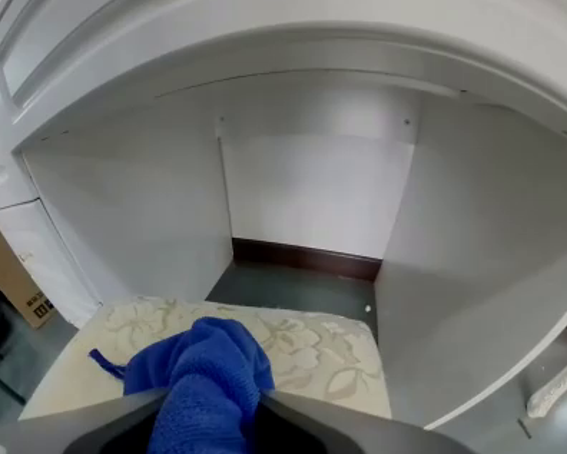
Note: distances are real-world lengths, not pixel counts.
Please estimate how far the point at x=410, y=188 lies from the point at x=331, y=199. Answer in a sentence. Between the point at x=410, y=188 and the point at x=331, y=199, the distance is 23.5 cm.
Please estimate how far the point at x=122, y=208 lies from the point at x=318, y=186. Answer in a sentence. Between the point at x=122, y=208 and the point at x=318, y=186, the distance is 56.7 cm.
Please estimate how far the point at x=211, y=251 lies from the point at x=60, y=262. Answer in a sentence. Between the point at x=211, y=251 and the point at x=60, y=262, the distance is 49.9 cm.
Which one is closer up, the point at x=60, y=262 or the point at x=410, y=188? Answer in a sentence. In this photo, of the point at x=60, y=262 and the point at x=410, y=188, the one closer to the camera is the point at x=60, y=262.
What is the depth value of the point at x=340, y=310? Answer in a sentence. The depth of the point at x=340, y=310 is 70.1 cm.
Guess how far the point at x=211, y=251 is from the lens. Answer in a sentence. The z-distance from the camera to the point at x=211, y=251 is 72.3 cm.
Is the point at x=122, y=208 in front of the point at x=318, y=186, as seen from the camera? yep
